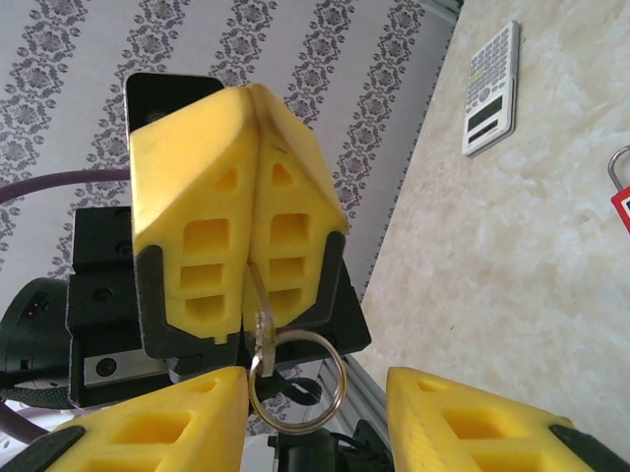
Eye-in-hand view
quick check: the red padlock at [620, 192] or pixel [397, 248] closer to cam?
The red padlock at [620, 192]
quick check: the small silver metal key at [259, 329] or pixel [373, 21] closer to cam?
The small silver metal key at [259, 329]
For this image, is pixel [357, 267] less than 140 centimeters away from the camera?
Yes
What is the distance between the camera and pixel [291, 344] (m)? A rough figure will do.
~0.13 meters
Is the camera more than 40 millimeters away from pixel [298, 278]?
Yes
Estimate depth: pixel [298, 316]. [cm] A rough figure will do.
~11 centimeters
